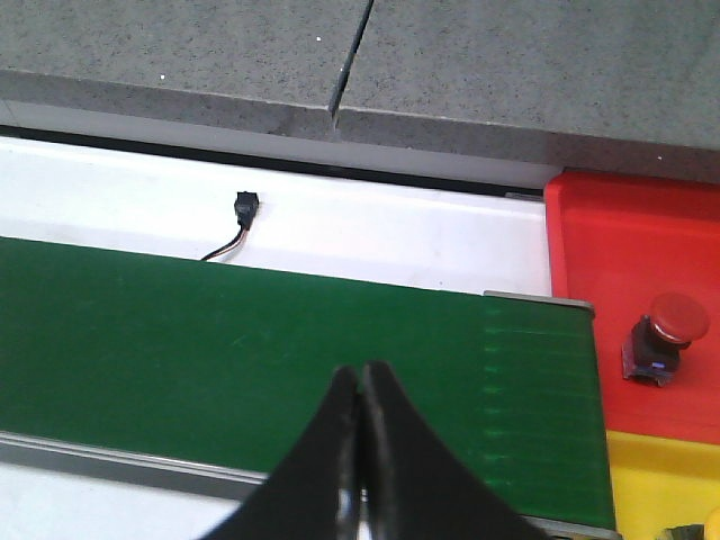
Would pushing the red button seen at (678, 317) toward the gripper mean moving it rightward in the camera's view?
No
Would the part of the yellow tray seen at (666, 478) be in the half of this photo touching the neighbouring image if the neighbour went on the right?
Yes
